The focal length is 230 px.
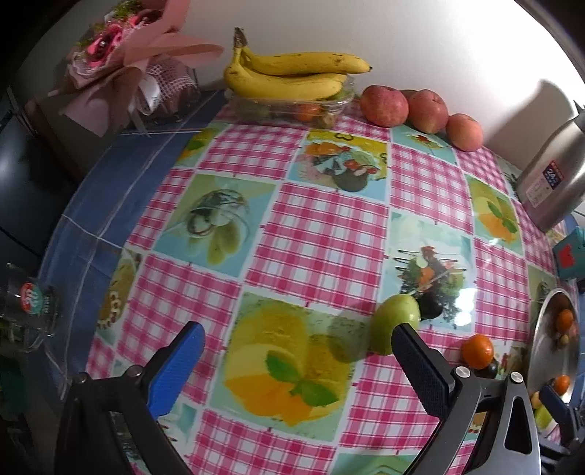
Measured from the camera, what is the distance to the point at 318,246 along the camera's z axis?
0.218 metres

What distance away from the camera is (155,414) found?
0.171 ft

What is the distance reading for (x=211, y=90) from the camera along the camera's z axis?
0.370m

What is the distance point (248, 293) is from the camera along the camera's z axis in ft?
0.657

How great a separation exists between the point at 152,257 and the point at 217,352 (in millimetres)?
131

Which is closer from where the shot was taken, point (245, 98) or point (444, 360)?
point (444, 360)

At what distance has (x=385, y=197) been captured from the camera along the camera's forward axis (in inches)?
9.39

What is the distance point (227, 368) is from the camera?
0.174 meters

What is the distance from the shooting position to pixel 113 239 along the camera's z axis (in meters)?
0.229

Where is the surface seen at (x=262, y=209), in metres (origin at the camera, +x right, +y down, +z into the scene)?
(-0.036, -0.051, 0.236)

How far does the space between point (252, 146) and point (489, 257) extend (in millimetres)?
347

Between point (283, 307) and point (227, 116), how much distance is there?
32.7 centimetres

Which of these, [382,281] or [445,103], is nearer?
[382,281]

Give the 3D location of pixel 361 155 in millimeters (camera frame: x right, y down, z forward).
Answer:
(85, -134, 264)

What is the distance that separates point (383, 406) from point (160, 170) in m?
0.401

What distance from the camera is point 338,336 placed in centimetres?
18.5

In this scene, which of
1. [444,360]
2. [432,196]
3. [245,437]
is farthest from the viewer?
[432,196]
